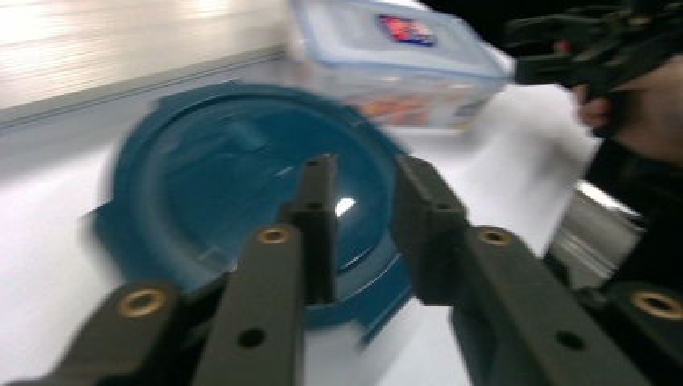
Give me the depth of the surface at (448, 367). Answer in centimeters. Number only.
19.9

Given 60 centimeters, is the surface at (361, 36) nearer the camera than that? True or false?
True

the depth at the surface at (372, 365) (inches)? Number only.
7.4

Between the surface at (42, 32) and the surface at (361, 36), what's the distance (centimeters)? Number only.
24.5

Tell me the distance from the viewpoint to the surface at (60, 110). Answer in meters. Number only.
0.237

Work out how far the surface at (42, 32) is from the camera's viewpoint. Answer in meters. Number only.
0.265

